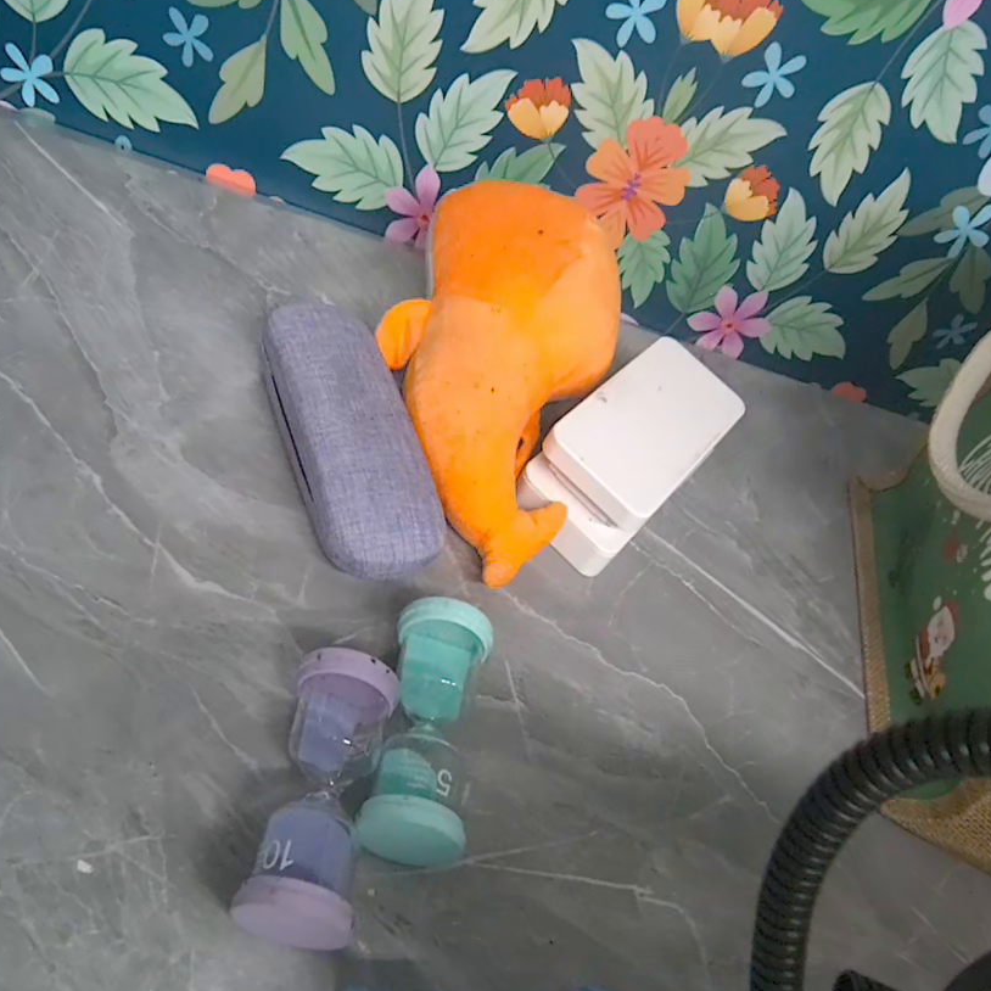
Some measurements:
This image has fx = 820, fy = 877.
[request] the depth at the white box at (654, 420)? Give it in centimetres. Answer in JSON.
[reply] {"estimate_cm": 44.8}
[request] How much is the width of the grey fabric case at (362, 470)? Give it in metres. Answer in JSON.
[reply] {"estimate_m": 0.060}
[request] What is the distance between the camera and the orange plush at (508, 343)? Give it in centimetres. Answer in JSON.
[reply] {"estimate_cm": 41.9}
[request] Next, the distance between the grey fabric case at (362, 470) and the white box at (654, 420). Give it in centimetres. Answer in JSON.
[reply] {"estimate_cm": 17.1}
